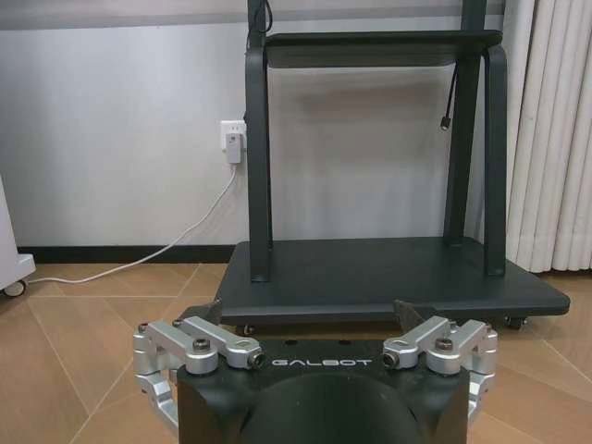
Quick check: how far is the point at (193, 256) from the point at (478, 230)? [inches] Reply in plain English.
Close to 33.7 inches.

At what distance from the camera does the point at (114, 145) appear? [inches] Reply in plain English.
About 41.9 inches from the camera.

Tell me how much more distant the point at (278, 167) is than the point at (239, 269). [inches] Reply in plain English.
Depth difference is 8.2 inches.

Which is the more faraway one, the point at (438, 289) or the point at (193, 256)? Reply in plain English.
I'd go with the point at (193, 256).

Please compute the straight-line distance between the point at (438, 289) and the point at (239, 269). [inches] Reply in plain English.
They're about 17.5 inches apart.

